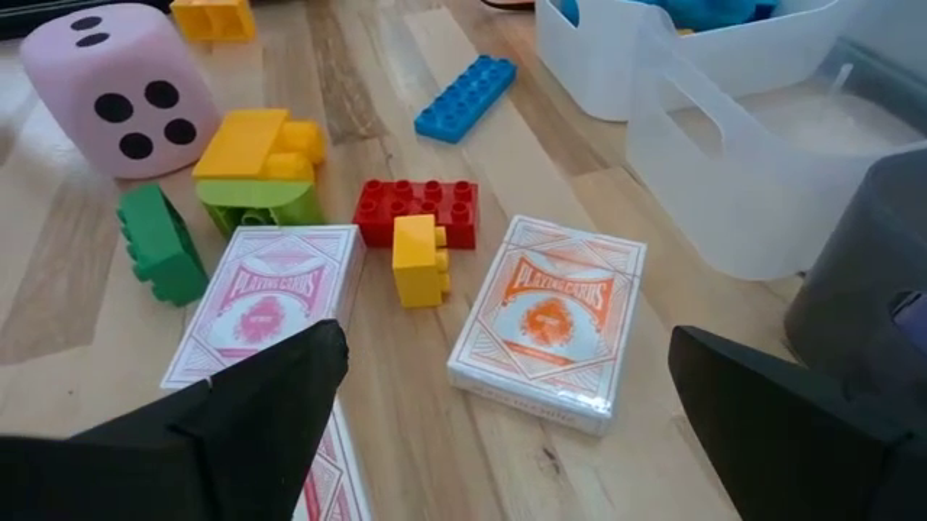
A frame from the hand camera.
How wide is the small yellow block at (420, 239), for grasping purposes, in inches? Round it.
1
The blue block at (449, 116) is how far from the camera, in inches? Round it.
12
